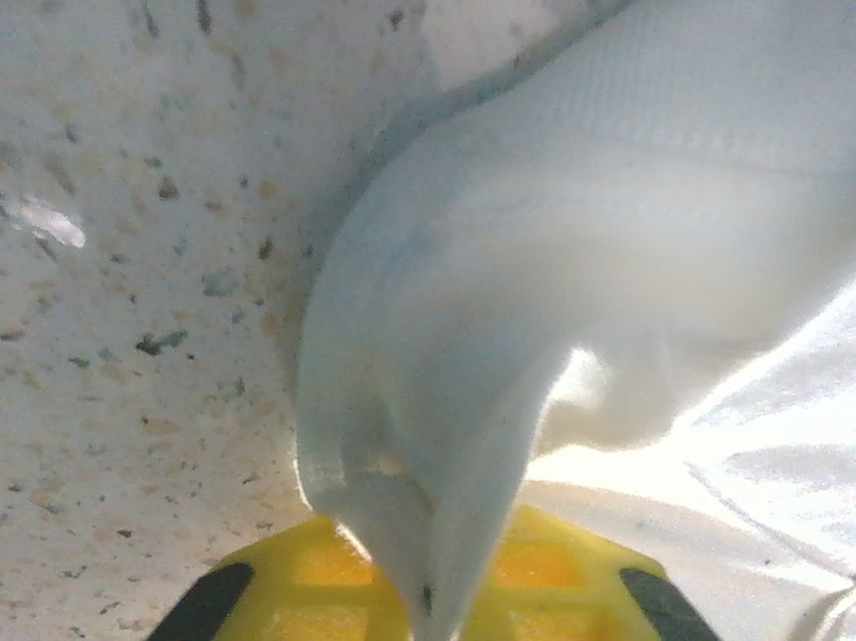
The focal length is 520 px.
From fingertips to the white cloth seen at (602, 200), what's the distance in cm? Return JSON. {"estimate_cm": 6.0}
